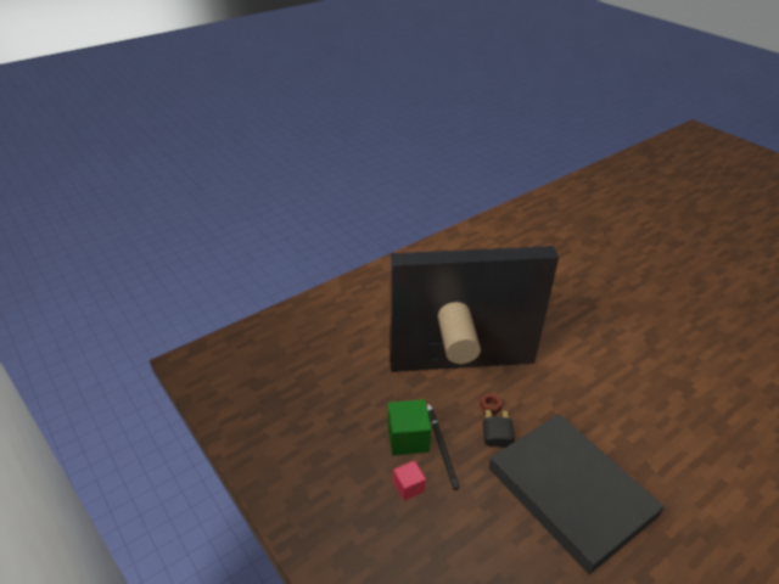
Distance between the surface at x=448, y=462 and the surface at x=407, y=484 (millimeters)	71
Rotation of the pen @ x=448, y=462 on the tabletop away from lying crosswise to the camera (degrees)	78
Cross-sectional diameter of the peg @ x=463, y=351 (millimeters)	43
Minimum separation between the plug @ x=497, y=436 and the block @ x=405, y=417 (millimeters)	70
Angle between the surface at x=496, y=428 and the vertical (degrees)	87
